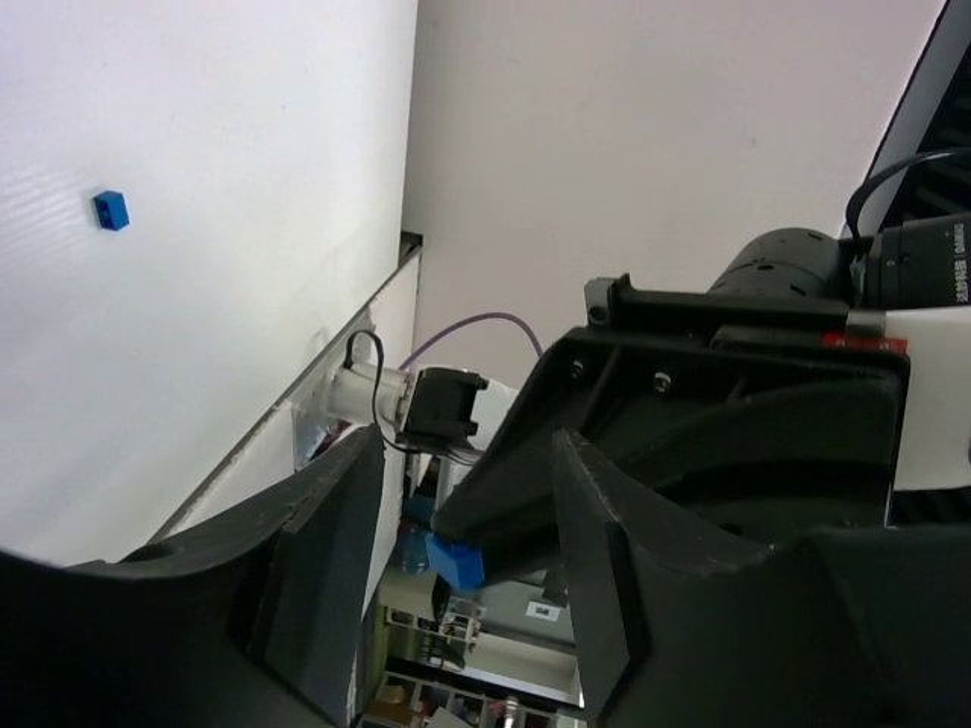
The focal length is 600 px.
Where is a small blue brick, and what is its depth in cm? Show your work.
Pixel: (109, 203)
Edges: (106, 191), (117, 229)
Size in pixels = √((117 - 106)² + (229 - 191)²) = 40 px
Physical size ≈ 1.7 cm
Depth = focal length × physical size / size in pixels = 600 × 1.7 / 40 = 25.5 cm
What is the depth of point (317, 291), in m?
0.555
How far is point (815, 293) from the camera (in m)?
0.220
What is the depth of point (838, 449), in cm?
15.6
